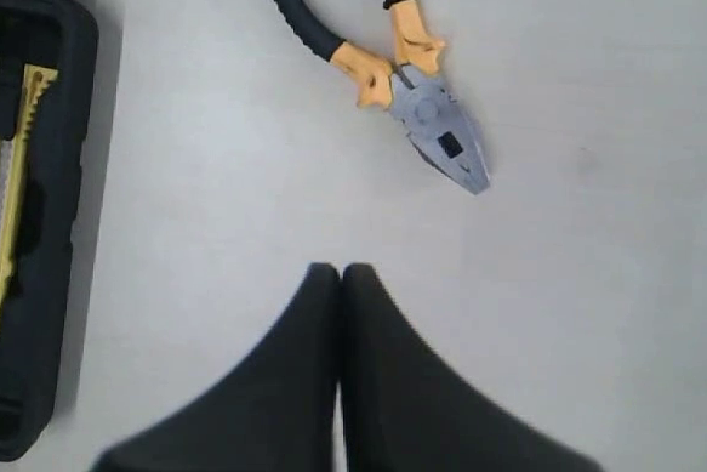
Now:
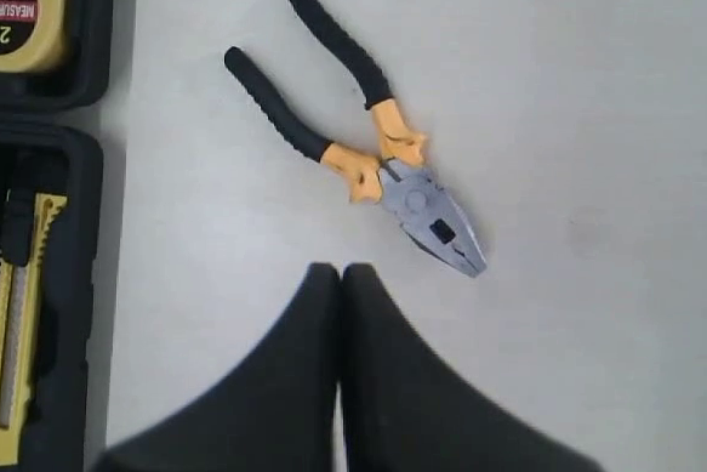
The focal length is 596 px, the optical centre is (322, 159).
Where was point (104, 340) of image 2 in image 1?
[91, 224]
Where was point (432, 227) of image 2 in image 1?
[440, 139]
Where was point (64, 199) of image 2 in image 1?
[55, 73]
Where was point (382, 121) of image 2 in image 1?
[401, 23]
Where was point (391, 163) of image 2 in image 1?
[405, 69]
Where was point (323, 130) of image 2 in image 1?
[336, 27]
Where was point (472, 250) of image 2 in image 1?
[477, 167]
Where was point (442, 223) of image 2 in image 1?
[450, 137]
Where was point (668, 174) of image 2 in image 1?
[690, 107]
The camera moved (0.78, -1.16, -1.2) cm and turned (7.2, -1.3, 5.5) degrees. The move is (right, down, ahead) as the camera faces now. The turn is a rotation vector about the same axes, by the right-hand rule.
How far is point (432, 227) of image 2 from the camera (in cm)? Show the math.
In image 1: (440, 139)
Lens distortion: small
Corrected for the turn = (440, 139) rotated by (-7.2, 1.3, -5.5) degrees = (456, 202)
Shift in y = 202 - 227 = -25 px
Pixels from centre = 202 - 159 = 43 px
Depth = (focal length * move down - pixels from centre * move ahead) / shift = (596 * (-1.16) - 43 * (-1.2)) / (-25) = (-691.36 - (-51.6)) / (-25) = -639.76 / (-25) = 25.6 cm
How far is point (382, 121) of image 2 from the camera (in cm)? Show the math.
In image 1: (401, 23)
Lens distortion: small
Corrected for the turn = (401, 23) rotated by (-7.2, 1.3, -5.5) degrees = (403, 92)
Shift in y = 92 - 121 = -29 px
Pixels from centre = 92 - 159 = -67 px
Depth = (focal length * move down - pixels from centre * move ahead) / shift = (596 * (-1.16) - (-67) * (-1.2)) / (-29) = (-691.36 - 80.4) / (-29) = -771.76 / (-29) = 26.6 cm
